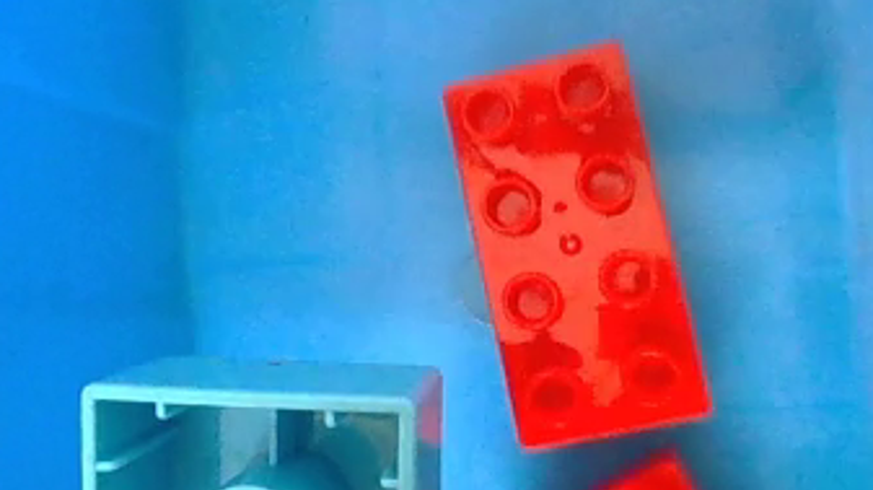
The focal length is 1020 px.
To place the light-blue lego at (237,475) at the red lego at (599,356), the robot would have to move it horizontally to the right in the image.
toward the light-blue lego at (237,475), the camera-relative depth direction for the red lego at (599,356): closer
